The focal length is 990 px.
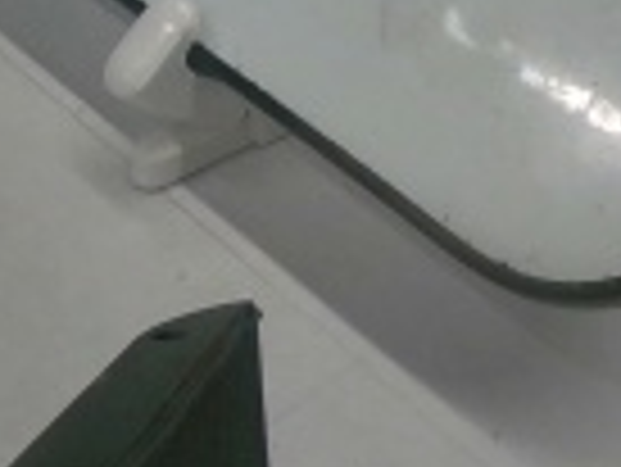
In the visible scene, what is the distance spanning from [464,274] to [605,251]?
51 mm

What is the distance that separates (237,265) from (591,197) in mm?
78

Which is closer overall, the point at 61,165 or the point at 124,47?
the point at 124,47

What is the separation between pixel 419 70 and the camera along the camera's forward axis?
17.5 centimetres

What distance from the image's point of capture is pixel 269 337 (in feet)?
0.62

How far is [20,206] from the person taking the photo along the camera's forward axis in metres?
0.22

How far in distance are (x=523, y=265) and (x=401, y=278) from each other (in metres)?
0.04

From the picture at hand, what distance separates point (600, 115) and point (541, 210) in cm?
1.8

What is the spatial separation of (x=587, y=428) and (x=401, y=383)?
35mm

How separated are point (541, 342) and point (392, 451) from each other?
1.51 inches

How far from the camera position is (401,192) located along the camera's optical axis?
17.2cm

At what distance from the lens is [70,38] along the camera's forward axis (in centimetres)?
25.9

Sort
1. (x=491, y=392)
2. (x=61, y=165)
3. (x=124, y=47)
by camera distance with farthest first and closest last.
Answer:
(x=61, y=165) → (x=124, y=47) → (x=491, y=392)

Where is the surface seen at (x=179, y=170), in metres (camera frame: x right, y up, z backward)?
(-0.026, 0.013, -0.218)

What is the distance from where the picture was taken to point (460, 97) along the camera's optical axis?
17.0 cm

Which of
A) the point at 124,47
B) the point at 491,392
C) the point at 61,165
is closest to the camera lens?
the point at 491,392

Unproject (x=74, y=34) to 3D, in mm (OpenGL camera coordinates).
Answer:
(-55, 48, -260)

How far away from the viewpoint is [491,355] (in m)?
0.18

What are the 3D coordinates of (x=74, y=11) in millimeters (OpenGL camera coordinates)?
(-56, 55, -267)

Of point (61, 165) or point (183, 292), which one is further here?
point (61, 165)

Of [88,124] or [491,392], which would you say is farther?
[88,124]

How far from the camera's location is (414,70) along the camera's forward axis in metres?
0.17

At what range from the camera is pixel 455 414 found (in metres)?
0.17
